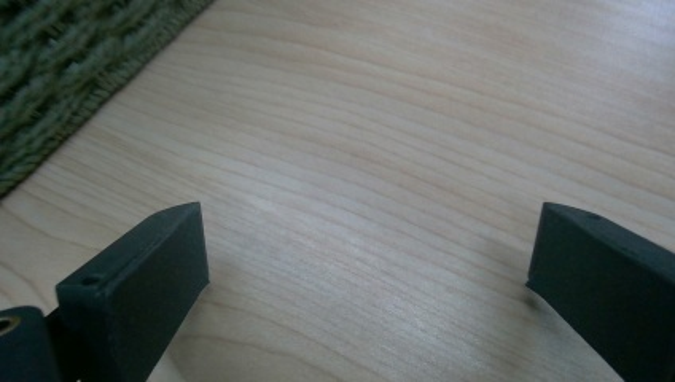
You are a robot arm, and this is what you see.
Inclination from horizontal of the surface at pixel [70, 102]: 89°
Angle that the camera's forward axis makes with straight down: 28°
